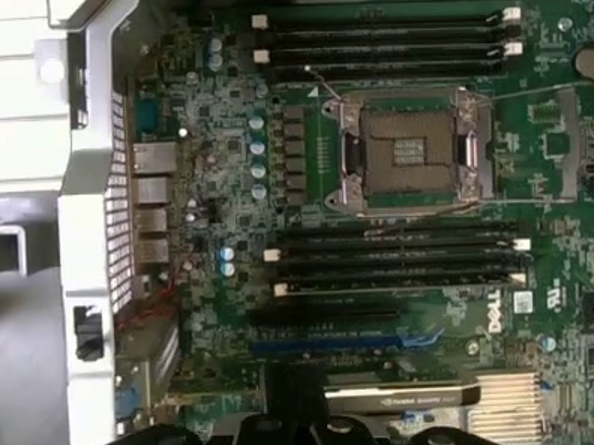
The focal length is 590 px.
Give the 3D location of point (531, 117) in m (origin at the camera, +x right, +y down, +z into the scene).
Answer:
(0.144, -0.065, 0.375)

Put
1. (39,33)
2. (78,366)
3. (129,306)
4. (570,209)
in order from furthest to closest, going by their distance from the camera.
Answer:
(570,209), (39,33), (129,306), (78,366)

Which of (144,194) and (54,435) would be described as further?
(54,435)

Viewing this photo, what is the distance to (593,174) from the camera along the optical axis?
0.376 m

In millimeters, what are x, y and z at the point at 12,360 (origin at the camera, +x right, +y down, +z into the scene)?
(-180, 87, 361)

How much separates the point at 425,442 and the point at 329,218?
0.861ft

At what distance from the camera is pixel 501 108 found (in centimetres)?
37.3

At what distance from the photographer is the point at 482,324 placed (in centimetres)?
37.9

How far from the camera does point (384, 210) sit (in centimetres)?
36.6

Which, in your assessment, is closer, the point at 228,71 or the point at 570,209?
the point at 228,71

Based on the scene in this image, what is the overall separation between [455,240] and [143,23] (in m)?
0.224

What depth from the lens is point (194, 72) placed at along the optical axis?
35.4cm

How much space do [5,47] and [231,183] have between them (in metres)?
0.168

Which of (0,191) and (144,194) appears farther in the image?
(0,191)

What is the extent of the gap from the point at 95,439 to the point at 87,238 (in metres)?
0.071

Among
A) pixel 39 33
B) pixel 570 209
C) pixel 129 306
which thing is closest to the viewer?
pixel 129 306

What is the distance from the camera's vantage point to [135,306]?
319 mm

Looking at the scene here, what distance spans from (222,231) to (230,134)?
6.0 cm

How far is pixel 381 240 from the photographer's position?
0.367m

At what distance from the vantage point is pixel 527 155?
1.233 feet

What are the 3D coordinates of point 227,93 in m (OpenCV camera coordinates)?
(-0.043, -0.079, 0.357)

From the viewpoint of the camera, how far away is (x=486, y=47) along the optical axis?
0.365 m

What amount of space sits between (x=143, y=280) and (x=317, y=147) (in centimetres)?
13.1
